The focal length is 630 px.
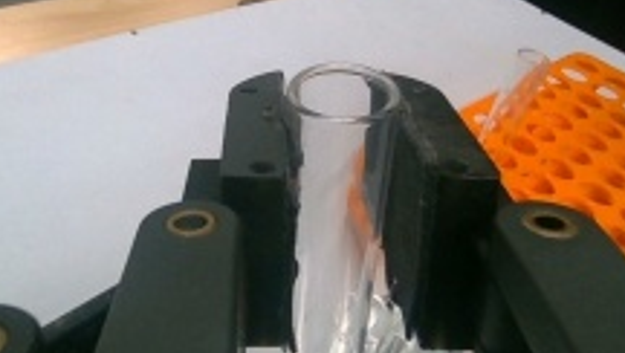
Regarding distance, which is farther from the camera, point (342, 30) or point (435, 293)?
point (342, 30)

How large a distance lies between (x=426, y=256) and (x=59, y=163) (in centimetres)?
29.0

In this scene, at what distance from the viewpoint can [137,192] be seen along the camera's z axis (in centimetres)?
32.9

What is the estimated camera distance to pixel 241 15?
49.9cm

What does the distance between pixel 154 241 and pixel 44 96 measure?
0.337m

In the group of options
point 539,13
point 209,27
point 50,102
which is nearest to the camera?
point 50,102

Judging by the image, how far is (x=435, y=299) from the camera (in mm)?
86

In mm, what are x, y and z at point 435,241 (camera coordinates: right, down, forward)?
(16, 8, 83)

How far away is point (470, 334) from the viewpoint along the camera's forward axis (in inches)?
3.49

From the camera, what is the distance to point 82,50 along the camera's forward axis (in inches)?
16.28

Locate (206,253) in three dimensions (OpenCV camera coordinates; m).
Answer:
(-0.012, 0.008, 0.069)

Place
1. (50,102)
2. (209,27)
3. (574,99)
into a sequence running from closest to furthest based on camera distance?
(50,102) → (574,99) → (209,27)

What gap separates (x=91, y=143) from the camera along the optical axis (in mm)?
348

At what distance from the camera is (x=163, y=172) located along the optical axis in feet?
1.129

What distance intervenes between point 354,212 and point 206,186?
0.022 metres

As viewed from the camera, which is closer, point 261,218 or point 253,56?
point 261,218

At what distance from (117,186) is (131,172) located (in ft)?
0.044

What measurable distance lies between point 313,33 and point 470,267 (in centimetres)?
43.6

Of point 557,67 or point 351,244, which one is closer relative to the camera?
point 351,244

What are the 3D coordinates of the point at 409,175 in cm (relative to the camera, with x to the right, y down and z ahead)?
(1.3, 0.0, 8.7)

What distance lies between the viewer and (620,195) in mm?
338

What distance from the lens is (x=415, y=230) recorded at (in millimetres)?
86

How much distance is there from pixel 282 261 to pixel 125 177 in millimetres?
269
